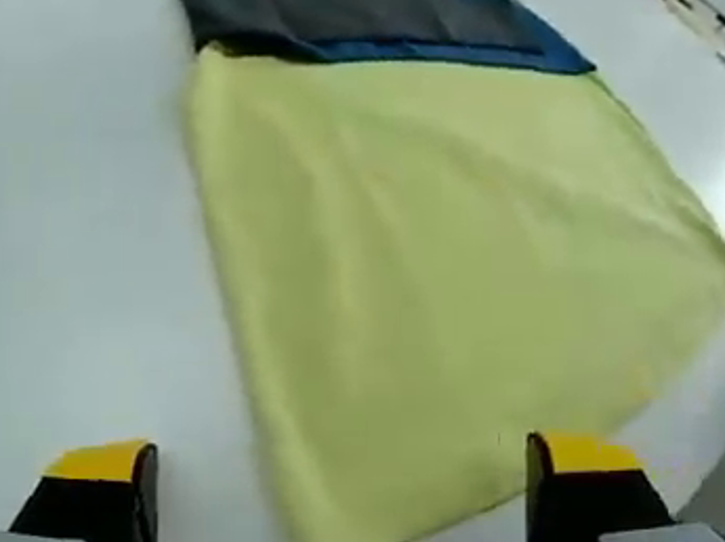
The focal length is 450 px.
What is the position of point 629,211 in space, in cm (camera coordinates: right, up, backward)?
(17.4, 3.6, -25.1)

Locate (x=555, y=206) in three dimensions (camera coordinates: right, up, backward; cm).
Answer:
(10.7, 3.4, -22.9)

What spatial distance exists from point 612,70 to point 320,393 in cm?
45.0

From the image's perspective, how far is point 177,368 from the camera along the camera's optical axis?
136 mm

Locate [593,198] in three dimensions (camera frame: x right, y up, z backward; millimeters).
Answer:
(141, 42, -244)

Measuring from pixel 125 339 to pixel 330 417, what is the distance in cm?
7.5

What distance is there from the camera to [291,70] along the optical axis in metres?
0.228

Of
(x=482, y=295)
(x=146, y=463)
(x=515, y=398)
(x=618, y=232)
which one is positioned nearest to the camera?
(x=146, y=463)

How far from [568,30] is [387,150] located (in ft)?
1.203

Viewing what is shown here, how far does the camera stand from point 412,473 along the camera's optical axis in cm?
13.8

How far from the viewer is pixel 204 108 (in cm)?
19.7

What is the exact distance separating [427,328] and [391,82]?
15.3cm

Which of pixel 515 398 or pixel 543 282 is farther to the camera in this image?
pixel 543 282

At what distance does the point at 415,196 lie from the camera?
0.203m

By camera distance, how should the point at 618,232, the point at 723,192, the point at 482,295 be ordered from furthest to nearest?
the point at 723,192 > the point at 618,232 > the point at 482,295

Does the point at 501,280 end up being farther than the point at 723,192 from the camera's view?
No

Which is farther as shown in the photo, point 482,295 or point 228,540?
point 482,295

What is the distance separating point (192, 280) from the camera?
6.05 inches

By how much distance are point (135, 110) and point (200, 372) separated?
136mm

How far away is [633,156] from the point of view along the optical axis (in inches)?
11.54

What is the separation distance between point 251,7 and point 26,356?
0.809ft

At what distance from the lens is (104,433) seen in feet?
0.387

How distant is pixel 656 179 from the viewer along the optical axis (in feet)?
0.942
